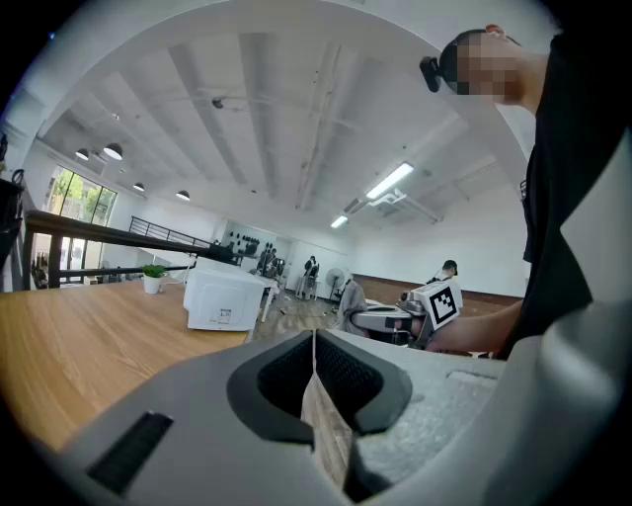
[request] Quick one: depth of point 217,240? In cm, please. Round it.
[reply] Maybe 530 cm.
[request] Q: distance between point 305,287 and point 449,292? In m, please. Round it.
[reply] It comes to 5.00 m.
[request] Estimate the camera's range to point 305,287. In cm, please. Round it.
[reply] Close to 506 cm.
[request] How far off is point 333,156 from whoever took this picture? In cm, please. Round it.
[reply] Depth: 285 cm.
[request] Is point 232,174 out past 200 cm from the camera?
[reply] Yes.
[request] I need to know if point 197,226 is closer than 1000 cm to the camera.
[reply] Yes.
